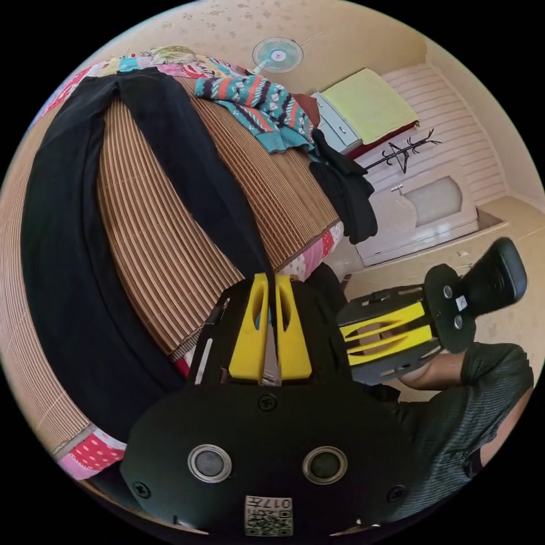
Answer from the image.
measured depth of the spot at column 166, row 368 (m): 0.140
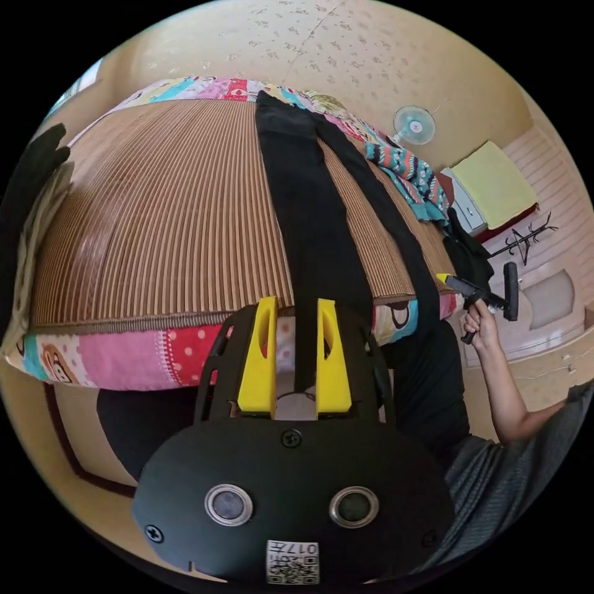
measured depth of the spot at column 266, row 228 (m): 0.221
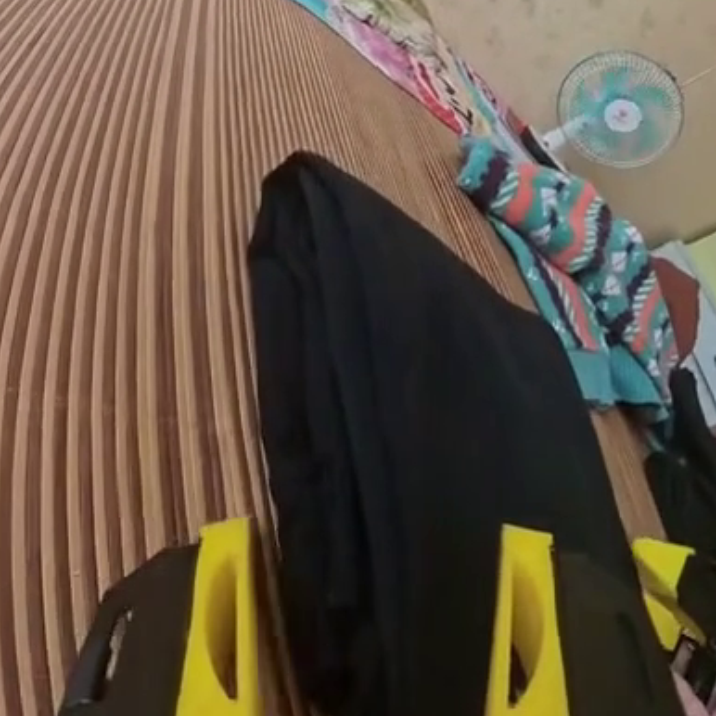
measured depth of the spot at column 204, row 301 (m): 0.238
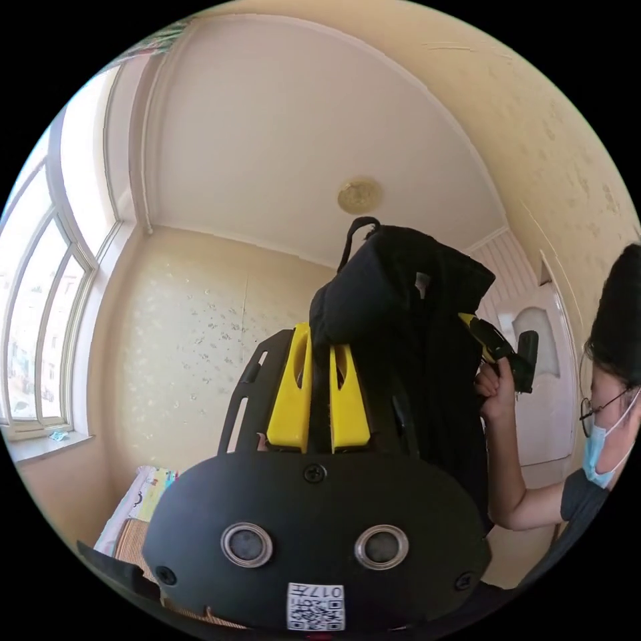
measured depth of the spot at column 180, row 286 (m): 1.683
